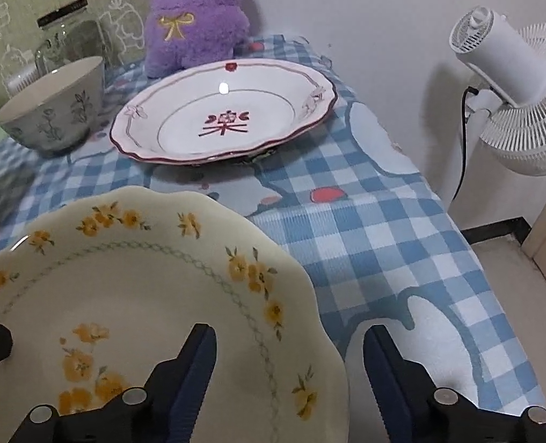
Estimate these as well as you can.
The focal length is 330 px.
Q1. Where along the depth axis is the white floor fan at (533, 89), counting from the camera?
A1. About 346 millimeters

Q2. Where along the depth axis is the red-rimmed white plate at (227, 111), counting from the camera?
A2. About 277 millimeters

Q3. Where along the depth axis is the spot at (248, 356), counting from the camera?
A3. About 122 millimeters

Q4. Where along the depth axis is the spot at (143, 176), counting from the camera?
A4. About 234 millimeters

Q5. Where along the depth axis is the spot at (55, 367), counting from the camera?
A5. About 128 millimeters

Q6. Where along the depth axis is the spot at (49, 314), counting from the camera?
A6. About 146 millimeters

